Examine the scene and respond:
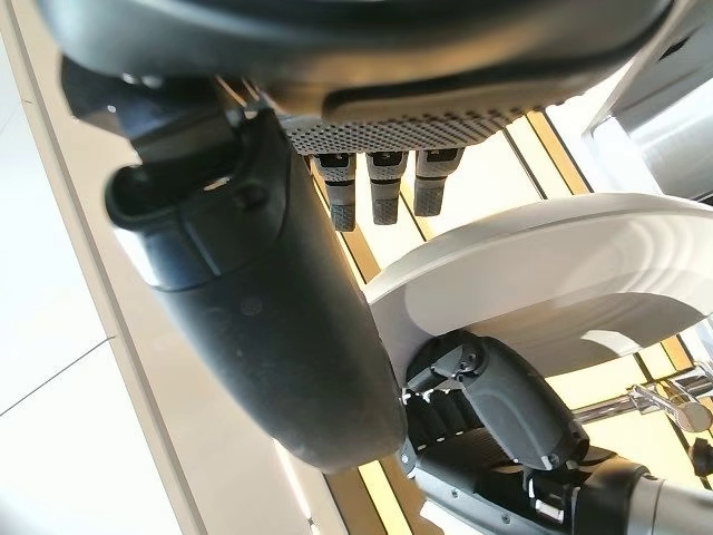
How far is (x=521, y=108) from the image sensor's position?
5.8cm

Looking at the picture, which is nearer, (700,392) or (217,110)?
(217,110)

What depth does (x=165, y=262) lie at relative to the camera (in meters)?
0.05

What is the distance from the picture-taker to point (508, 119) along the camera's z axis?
0.07 meters

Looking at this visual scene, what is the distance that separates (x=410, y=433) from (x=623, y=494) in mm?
133

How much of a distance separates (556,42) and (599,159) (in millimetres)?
566

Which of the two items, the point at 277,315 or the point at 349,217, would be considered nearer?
the point at 277,315

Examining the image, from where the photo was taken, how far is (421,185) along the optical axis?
0.15 metres

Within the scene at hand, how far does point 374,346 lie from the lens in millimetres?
79

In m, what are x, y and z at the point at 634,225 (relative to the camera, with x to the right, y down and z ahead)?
(0.130, -0.024, 0.157)

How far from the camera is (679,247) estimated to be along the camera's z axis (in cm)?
17.3

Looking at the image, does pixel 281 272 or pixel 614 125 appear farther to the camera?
pixel 614 125

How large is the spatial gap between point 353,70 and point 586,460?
0.805 ft

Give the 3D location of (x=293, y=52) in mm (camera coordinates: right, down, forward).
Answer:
(-7, -27, 40)

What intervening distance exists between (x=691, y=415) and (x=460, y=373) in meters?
0.43

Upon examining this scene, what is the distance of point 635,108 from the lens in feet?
1.28

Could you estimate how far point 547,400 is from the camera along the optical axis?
0.20 m
